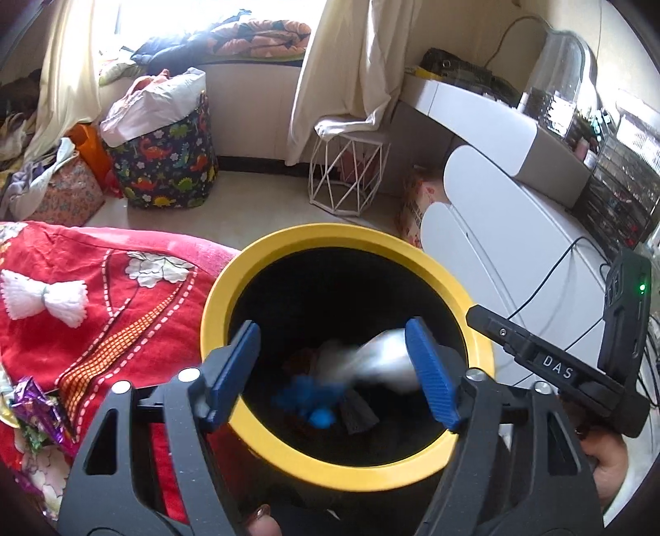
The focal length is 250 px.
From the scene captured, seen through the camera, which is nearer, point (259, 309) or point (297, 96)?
point (259, 309)

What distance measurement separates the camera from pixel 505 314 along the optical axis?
0.42 meters

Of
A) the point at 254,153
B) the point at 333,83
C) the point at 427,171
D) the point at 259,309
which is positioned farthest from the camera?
the point at 254,153

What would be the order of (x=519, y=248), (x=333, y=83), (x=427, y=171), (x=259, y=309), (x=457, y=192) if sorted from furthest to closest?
(x=427, y=171)
(x=333, y=83)
(x=457, y=192)
(x=519, y=248)
(x=259, y=309)

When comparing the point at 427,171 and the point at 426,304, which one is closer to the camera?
the point at 426,304

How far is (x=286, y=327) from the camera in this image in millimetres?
315

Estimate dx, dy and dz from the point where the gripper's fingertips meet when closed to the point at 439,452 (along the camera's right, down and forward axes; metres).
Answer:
(0.081, 0.105, 0.004)

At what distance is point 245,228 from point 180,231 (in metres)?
0.29

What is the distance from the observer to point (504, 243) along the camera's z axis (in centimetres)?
44.0

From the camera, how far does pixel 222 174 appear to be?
4.270ft

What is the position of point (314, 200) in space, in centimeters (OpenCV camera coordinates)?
(-7.9, -31.3, 126.0)

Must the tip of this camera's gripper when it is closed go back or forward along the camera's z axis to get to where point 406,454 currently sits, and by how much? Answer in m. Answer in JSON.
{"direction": "forward", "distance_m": 0.024}

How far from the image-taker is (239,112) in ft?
3.58

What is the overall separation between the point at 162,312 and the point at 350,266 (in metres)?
0.22

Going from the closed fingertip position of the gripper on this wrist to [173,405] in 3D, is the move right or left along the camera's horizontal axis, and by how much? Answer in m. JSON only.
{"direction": "left", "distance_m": 0.047}

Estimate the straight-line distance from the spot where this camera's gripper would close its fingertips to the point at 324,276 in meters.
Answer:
0.18

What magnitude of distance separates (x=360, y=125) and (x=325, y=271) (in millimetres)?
840

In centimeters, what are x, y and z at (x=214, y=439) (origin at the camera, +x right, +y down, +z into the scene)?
(-9.3, 14.2, 15.1)

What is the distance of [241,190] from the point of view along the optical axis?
123.4 cm

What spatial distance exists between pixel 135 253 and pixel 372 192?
1.18m

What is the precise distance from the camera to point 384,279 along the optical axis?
0.32 metres

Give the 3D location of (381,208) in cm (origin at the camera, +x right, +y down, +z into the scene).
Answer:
(28.6, -29.7, 136.0)

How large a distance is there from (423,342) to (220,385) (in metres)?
0.08

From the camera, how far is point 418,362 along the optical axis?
0.10m

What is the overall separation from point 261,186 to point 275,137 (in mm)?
284

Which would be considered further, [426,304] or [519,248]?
[519,248]

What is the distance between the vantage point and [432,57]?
86.9 cm
